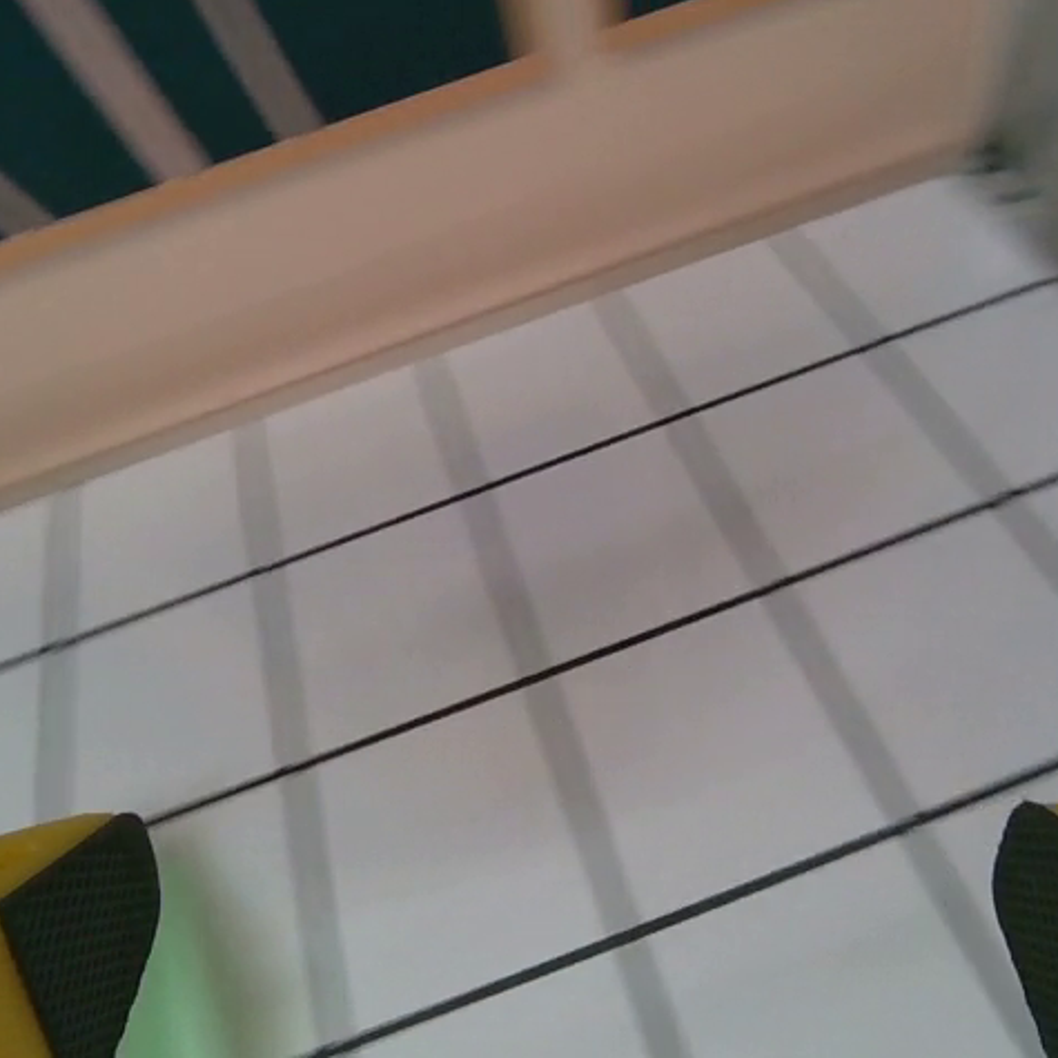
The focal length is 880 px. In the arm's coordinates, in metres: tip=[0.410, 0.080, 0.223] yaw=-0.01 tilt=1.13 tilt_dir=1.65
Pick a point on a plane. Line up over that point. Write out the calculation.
Plane: at (168, 970)
Spot straight below the gripper: below the picture
Error right in the picture ≈ -0.182 m
Error up in the picture ≈ 0.036 m
Picture right, in the arm's axes = (cos(yaw), sin(yaw)) = (cos(-0.01), sin(-0.01)) = (1.000, -0.010)
Picture up, in the arm's axes = (-sin(yaw), cos(yaw)) = (0.010, 1.000)
Move = error right * picture right + error up * picture up = -0.182 * (1.000, -0.010) + 0.036 * (0.010, 1.000) = (-0.182, 0.038) m
New position = tip + move = (0.410, 0.080) + (-0.182, 0.038) = (0.228, 0.118) m
Length of the move = sqrt((-0.182)^2 + 0.038^2) = 0.186 m
Lined up to begin with (within 0.02 m)? 0.186 >= 0.02, so no
